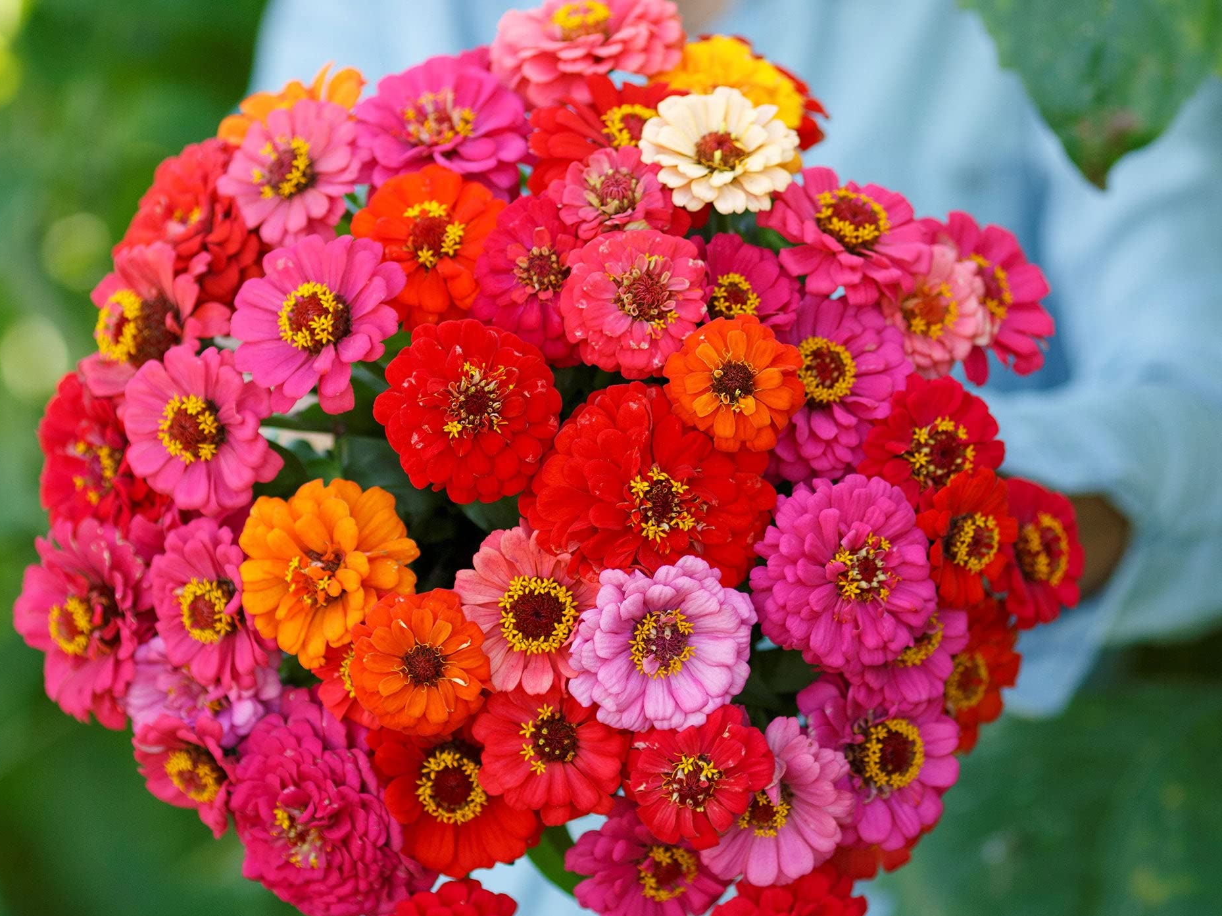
So how far away from us is the pale cream zinnia flower seen at x=720, y=151 in this picture? Answer in cm. No need to be exact.
64
So how far away from us is the orange zinnia flower seen at x=322, y=563 in this picture? Answer in cm. No need to be exact.
61
Check: the pink zinnia flower seen at x=319, y=820 nearer than 40 centimeters to camera? Return a boolean.
False
Given 100 centimeters, is pixel x=631, y=306 nearer the camera than that? Return a boolean.
True
Depth to the bouquet of zinnias, please. Answer in cm. No need to be exact.
59
What's the straight distance from the pink zinnia flower seen at x=319, y=820 over to the deep red zinnia flower seen at x=647, y=488? Answer in cm. No need to be exact.
15
Distance of pixel x=335, y=571 from the lens? Answer in cm. No need to be exact.
61
